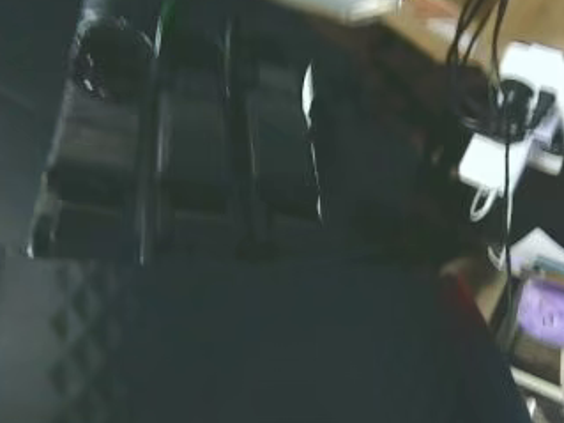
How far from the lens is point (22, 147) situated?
1.585ft

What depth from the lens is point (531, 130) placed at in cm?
56.0

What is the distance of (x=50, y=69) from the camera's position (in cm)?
48.9

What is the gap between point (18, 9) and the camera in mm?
471
